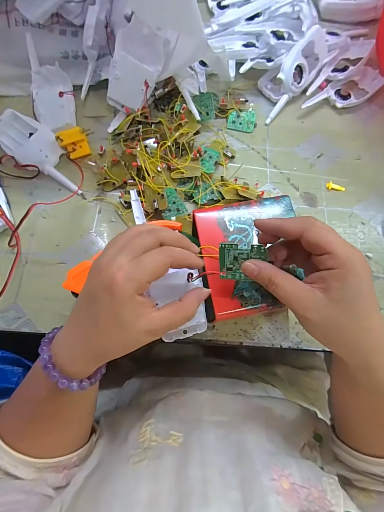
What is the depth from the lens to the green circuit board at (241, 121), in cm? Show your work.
Edge pixels: (226, 121), (256, 121)
Physical size parallel to the image plane ≈ 4.8 cm
Size in the image = 256 - 226 = 30 px
Focal length ≈ 260 px
Distance from the camera = focal length · physical size / size in the image = 260 · 4.8 / 30 = 41.6 cm
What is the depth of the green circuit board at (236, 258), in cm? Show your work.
Edge pixels: (218, 260), (268, 260)
Physical size parallel to the image plane ≈ 4.3 cm
Size in the image = 268 - 218 = 50 px
Distance from the camera = focal length · physical size / size in the image = 260 · 4.3 / 50 = 22.4 cm
